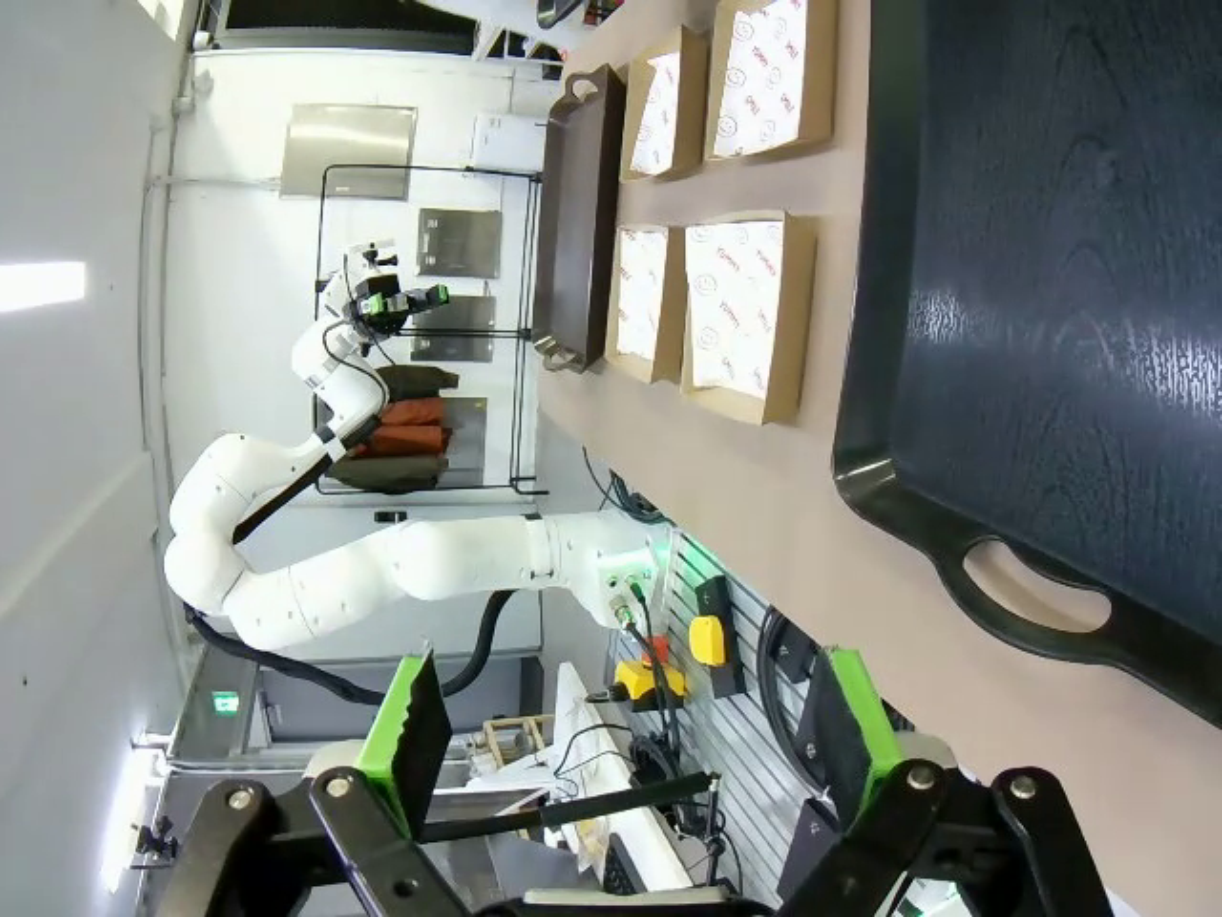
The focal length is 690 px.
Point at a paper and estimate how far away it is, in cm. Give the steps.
Pixel: (732, 256)
Endpoints: (734, 224), (734, 388)
Size in pixels = 388 − 224 = 164 px
Real size ≈ 12.6 cm
Depth = focal length × real size / size in pixels = 690 × 12.6 / 164 = 53.0 cm
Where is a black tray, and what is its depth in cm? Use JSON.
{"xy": [1033, 396], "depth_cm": 27.5}
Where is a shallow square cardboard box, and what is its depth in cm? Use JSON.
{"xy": [778, 405], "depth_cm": 46.3}
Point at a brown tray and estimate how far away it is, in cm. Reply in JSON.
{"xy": [569, 218], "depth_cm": 94.8}
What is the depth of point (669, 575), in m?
0.980
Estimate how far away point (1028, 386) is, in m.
0.278
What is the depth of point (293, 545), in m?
4.264
